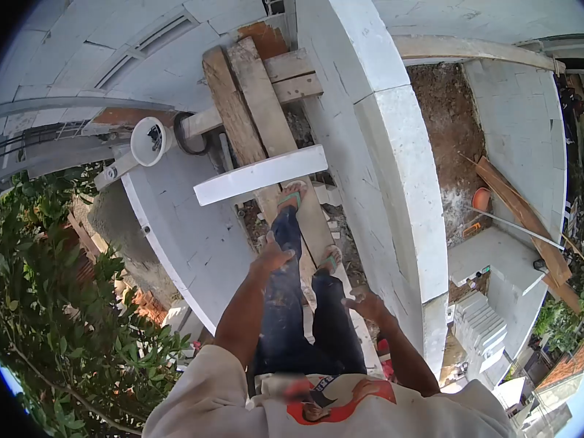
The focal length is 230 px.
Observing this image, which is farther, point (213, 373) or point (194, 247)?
point (194, 247)

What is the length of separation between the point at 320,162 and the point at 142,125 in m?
0.997

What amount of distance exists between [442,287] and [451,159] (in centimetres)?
291.7

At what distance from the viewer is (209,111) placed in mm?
1106

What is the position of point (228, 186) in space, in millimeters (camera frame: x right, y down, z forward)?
(-267, -137, 918)

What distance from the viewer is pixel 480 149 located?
2480 millimetres

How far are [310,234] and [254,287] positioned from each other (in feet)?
2.347

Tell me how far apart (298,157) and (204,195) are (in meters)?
0.442

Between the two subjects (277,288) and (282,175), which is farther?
(282,175)

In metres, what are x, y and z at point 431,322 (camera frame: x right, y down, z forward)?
(0.458, 0.352, 0.588)

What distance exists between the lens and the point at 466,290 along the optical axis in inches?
132.83

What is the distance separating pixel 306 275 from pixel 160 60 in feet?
4.737

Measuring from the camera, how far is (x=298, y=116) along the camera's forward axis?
2846 millimetres

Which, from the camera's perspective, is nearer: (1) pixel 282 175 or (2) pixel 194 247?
(1) pixel 282 175

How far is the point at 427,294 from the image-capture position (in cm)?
53.9

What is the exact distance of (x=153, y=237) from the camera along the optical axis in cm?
141.9

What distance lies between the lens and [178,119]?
3.540ft

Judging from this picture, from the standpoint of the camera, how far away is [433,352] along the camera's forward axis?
655 millimetres

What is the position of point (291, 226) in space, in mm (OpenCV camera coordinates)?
(-3, 31, 920)

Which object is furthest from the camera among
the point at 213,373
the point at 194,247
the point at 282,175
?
the point at 194,247

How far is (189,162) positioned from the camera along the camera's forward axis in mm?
1905

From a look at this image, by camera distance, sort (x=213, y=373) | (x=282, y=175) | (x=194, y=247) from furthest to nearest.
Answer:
1. (x=194, y=247)
2. (x=282, y=175)
3. (x=213, y=373)

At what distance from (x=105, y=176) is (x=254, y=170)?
48.21 inches
